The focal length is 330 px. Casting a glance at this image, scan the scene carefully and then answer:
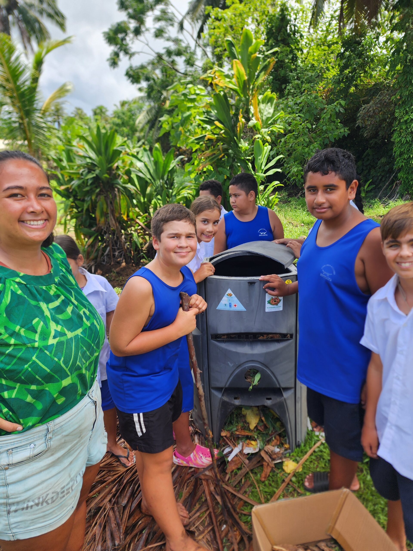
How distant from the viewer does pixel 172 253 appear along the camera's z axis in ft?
5.05

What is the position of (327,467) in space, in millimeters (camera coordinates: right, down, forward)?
(772, 1223, 2137)

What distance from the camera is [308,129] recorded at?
22.1 ft

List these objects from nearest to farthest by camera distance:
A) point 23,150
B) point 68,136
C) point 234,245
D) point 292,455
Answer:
point 292,455, point 234,245, point 68,136, point 23,150

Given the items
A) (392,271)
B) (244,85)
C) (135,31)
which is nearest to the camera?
(392,271)

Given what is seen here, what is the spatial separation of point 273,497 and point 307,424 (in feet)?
1.93

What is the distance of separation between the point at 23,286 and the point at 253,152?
17.3 feet

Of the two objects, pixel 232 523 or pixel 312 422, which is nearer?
pixel 232 523

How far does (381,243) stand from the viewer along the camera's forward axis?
1353 millimetres

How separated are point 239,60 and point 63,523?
586 centimetres

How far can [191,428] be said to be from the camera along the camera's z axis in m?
2.56

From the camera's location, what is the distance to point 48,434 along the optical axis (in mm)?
1158

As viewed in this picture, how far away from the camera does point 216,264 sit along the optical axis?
2.35 metres

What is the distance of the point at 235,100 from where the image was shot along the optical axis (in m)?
5.43

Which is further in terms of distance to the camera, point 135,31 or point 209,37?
point 135,31

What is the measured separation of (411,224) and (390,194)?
6.00 meters

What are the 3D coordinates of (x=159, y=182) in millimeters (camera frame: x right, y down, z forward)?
(-873, -1728, 6223)

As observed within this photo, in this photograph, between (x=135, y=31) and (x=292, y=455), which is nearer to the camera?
(x=292, y=455)

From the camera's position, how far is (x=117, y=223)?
608 cm

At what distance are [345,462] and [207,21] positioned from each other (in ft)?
64.9

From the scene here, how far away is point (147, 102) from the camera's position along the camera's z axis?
869 inches

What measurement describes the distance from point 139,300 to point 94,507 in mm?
1433

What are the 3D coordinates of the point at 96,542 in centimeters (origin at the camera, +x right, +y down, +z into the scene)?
(-58, 141, 177)
